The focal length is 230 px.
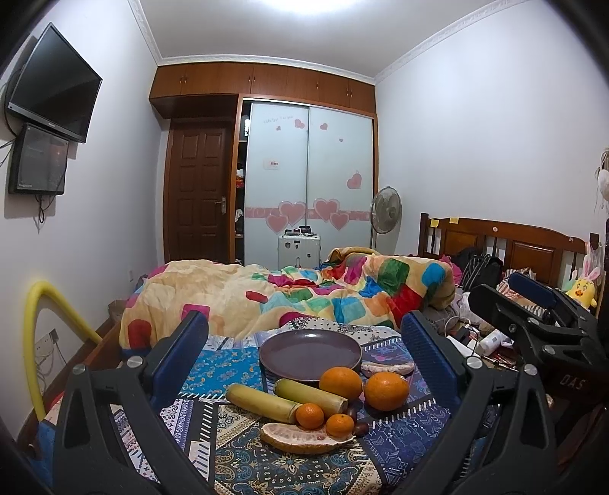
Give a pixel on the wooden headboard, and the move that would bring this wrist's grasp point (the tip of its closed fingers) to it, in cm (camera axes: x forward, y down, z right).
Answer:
(506, 244), offset (89.3, -4.2, 121.4)

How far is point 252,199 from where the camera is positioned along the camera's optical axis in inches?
85.44

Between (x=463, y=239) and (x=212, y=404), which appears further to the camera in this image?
(x=463, y=239)

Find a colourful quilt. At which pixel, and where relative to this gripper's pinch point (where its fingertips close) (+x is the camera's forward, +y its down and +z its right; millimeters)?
(304, 293), offset (759, 151, -2)

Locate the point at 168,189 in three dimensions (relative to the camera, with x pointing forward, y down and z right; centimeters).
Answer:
(241.8, -67.5, -164.9)

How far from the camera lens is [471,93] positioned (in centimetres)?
107.9

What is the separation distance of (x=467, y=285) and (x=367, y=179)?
1.706 metres

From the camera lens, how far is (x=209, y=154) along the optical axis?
2489mm

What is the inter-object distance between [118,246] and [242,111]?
172.4 cm

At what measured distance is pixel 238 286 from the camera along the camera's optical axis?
2.892ft

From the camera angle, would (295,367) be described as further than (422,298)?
No

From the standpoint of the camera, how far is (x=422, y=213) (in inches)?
68.52

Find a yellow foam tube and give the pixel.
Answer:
(30, 342)

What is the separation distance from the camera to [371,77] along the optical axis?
2.208 m

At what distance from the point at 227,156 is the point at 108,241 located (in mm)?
1704

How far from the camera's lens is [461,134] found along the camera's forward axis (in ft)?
4.205

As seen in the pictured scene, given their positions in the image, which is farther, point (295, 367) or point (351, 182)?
point (351, 182)

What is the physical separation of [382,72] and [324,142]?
1.154 metres

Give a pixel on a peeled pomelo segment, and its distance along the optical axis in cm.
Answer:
(304, 440), 19.7 cm

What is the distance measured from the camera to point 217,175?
2552 mm

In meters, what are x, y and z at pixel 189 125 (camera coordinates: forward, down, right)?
(2.366, -1.485, -1.431)

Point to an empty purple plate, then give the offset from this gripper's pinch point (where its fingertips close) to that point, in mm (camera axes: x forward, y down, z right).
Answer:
[310,354], offset (291, 178, 10)

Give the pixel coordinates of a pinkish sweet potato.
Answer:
(388,368)
